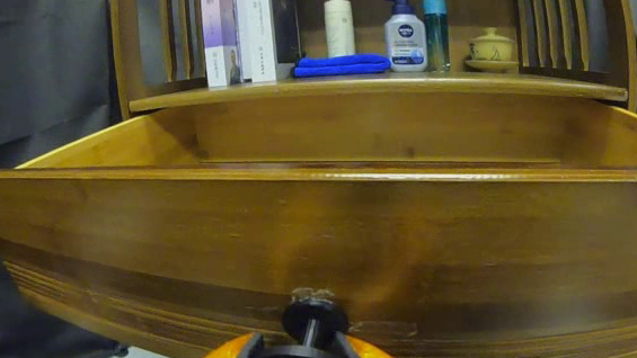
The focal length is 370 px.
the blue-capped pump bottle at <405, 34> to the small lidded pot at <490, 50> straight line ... 14 centimeters
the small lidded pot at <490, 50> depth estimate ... 51 centimeters
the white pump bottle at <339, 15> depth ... 52 centimeters
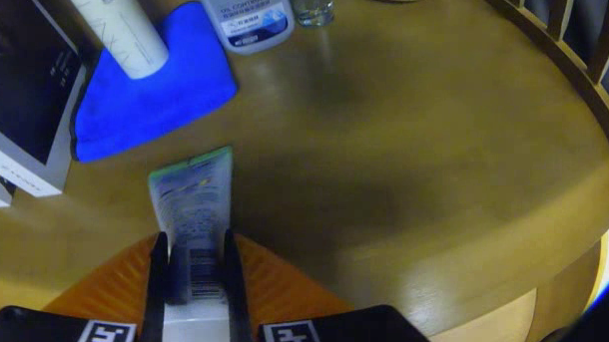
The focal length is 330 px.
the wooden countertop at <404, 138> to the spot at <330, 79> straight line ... 7 centimeters
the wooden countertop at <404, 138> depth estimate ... 19 centimeters
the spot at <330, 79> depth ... 22 centimeters
